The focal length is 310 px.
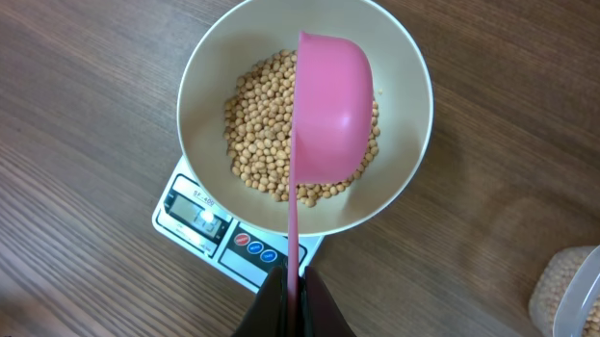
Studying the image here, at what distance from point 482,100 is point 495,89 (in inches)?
0.65

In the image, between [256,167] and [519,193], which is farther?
[519,193]

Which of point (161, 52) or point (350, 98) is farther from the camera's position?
point (161, 52)

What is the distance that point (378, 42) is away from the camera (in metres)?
0.222

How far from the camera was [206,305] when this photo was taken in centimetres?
30.2

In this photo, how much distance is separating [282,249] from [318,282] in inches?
8.00

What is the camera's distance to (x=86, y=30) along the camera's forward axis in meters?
0.339

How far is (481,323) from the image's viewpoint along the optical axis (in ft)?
0.907

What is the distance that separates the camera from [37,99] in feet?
1.110

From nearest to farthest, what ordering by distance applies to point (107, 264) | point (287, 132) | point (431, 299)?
point (287, 132) < point (431, 299) < point (107, 264)

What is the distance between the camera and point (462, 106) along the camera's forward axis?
29.3cm

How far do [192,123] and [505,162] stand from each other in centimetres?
27.3

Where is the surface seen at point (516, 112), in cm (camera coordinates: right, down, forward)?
(19.9, -5.2, 28.8)

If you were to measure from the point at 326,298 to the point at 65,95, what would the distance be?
38.9cm

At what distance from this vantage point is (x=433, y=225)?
0.287 meters

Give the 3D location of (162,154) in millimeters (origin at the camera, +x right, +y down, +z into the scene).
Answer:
(-142, -14, 318)

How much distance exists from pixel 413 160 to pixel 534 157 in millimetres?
164

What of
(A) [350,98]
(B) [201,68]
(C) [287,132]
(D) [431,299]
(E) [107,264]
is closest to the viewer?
(A) [350,98]

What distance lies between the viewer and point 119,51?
1.091ft

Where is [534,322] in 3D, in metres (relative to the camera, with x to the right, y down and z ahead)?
(0.193, 0.126, 0.259)

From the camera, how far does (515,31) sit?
0.293 m

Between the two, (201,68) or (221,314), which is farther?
(221,314)

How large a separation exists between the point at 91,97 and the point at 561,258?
470 millimetres
